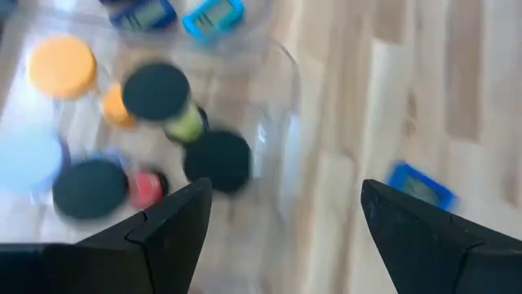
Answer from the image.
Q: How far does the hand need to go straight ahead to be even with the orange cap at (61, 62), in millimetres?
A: That'd be 92 millimetres.
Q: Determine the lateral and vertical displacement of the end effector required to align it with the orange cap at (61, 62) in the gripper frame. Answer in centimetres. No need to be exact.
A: It's 15 centimetres to the left and 5 centimetres up in the gripper's frame.
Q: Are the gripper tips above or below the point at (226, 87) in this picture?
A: In the picture, the gripper tips are below the point at (226, 87).
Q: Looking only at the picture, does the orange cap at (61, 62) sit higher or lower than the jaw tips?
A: In the picture, the orange cap at (61, 62) appears higher than the jaw tips.
